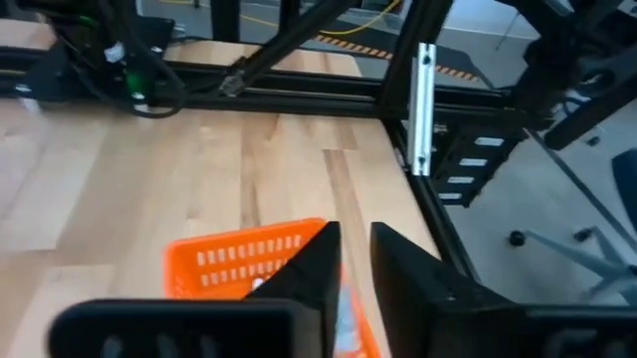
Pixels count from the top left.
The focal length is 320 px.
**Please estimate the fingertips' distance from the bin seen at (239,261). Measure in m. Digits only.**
0.151

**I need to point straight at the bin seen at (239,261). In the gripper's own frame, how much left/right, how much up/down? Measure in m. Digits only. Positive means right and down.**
-0.071, 0.080

